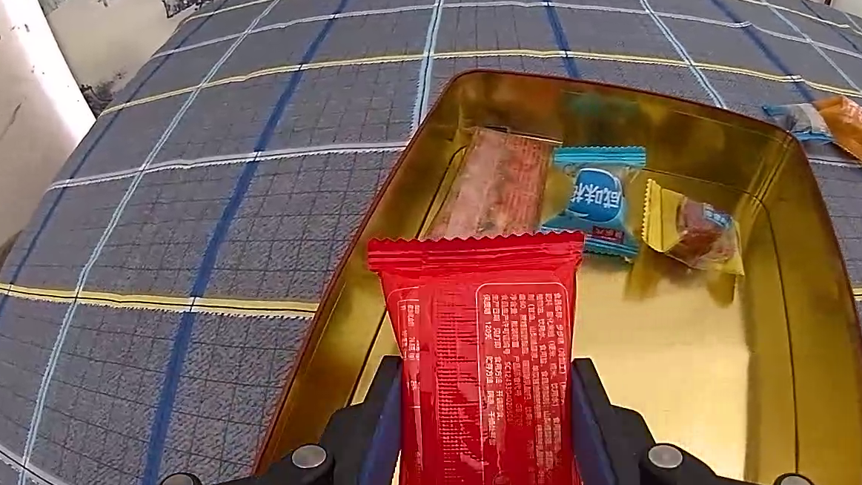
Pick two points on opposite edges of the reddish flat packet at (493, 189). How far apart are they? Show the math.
Physical size: about 4.1 cm
Opposite edges: (453, 180), (543, 202)
Apparent size = sqrt((543 - 453)^2 + (202 - 180)^2) = 93 px
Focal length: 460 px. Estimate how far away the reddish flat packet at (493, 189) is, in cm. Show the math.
Depth = focal length * physical size / apparent size = 460 * 4.1 / 93 = 20.3 cm
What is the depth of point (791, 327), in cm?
17.0
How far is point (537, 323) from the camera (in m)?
0.110
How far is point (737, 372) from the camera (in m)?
0.167
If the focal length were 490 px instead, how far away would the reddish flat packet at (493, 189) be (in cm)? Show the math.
Depth = focal length * physical size / apparent size = 490 * 4.1 / 93 = 21.6 cm
